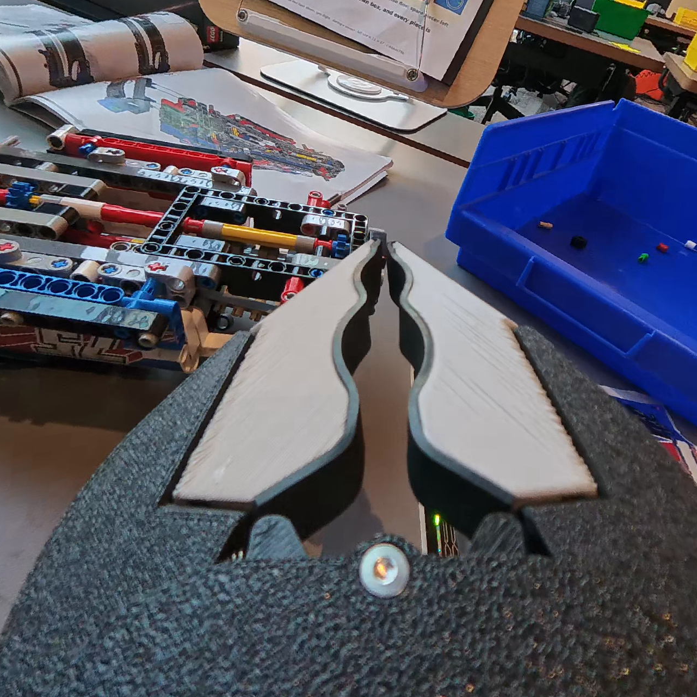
Is the distance from the camera to the blue bin at (x=658, y=276) smaller than the distance from the camera to point (x=271, y=388)? No
Is the distance from the camera to the wooden stand at (x=498, y=13) smaller than the distance from the camera to point (x=31, y=180)? No
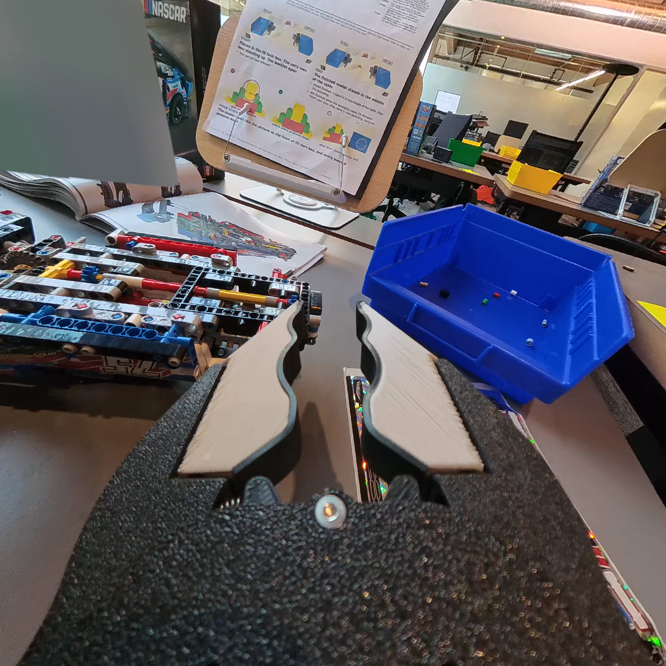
Is the distance from the camera to the stand at (x=281, y=179) smaller than the distance from the camera to the half-built lego car chassis at (x=151, y=306)? No
Is the distance from the camera to point (x=528, y=199) smaller than the distance from the camera to the blue bin at (x=504, y=299)? No
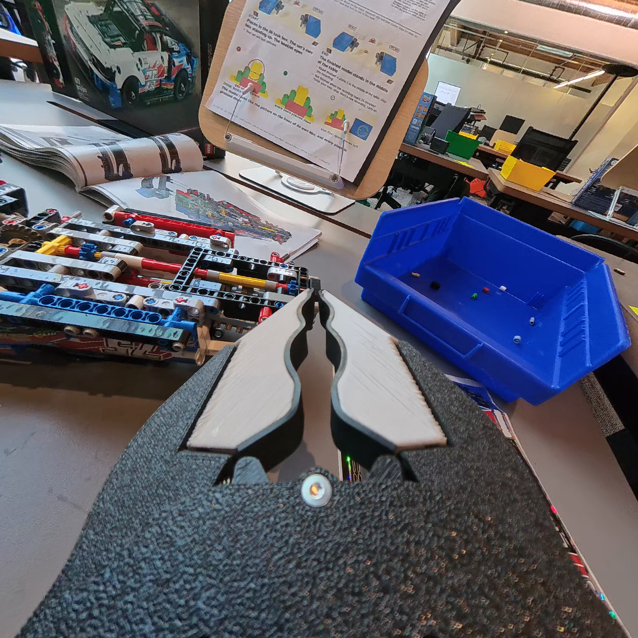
Is the distance from the camera to the stand at (x=310, y=69) smaller than the distance from the camera to the blue bin at (x=586, y=310)? No
Is the distance from the camera to point (x=366, y=277) smaller than the distance from the camera to point (x=136, y=104)? Yes
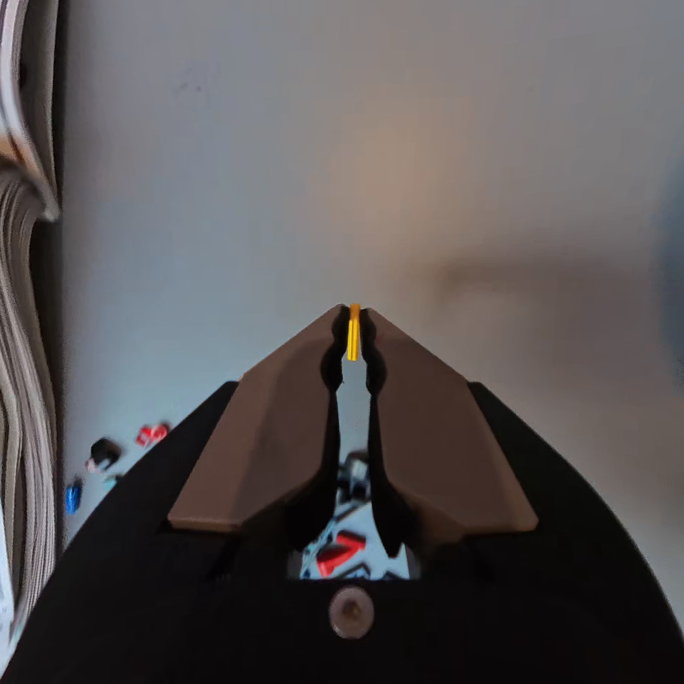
Is the distance from the camera to point (x=429, y=434) smaller than the distance from the camera to the bare table at (x=442, y=114)? Yes
